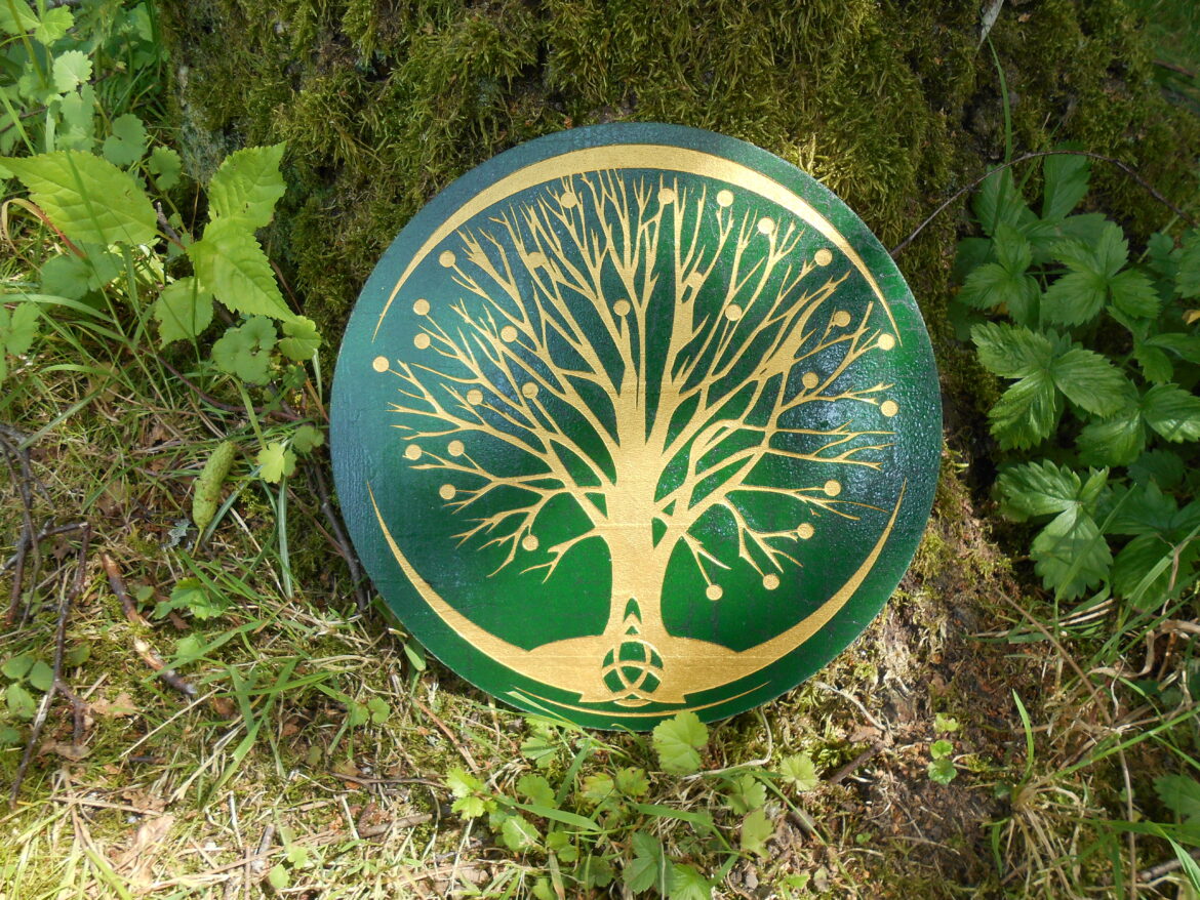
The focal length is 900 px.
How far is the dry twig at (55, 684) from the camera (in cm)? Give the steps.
Endpoints: (89, 527), (13, 809)
Physical size ≈ 14.4 cm
Size in pixels = √((89 − 13)² + (809 − 527)²) = 292 px
Distance from the camera = focal length × physical size ÷ size in pixels = 900 × 14.4 ÷ 292 = 44.4 cm
